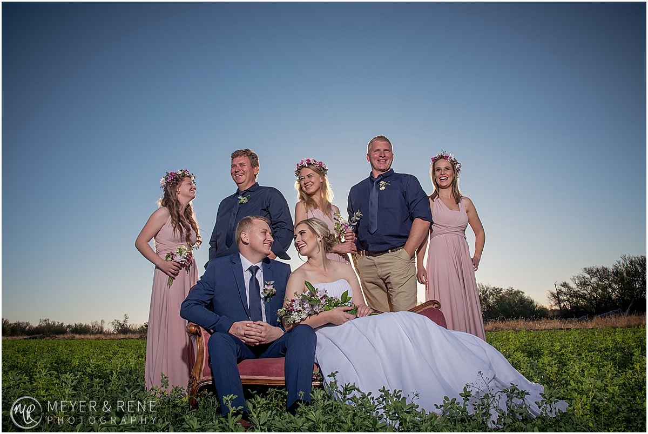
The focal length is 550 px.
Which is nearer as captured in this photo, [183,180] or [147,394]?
[147,394]

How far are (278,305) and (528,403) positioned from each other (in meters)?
2.35

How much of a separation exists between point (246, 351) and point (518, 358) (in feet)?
13.0

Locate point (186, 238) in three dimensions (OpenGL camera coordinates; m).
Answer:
(-1.60, -0.25, -6.43)

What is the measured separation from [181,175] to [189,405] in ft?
9.38

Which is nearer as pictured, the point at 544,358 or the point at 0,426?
the point at 0,426

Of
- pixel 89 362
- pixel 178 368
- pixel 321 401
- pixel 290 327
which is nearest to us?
pixel 321 401

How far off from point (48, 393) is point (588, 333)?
11.4 metres

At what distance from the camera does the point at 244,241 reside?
534cm

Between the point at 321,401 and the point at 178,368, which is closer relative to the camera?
the point at 321,401

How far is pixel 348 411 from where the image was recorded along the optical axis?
12.6 feet

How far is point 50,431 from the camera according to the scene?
4.16 m

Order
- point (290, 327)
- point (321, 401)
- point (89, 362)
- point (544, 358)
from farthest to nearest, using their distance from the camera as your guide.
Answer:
point (89, 362), point (544, 358), point (290, 327), point (321, 401)

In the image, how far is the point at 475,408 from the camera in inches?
157

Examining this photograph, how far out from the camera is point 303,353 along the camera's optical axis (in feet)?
14.4

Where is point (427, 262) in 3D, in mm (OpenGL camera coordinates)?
(1251, -555, -6668)

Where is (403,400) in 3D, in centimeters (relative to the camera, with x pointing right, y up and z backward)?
(55, -127, -380)

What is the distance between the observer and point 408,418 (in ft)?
12.0

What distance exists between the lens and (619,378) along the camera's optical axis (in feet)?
17.9

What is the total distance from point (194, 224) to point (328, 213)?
1.62 metres

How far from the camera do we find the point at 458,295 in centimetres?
648

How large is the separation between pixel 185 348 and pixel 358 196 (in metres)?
2.62

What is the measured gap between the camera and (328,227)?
6.06 meters
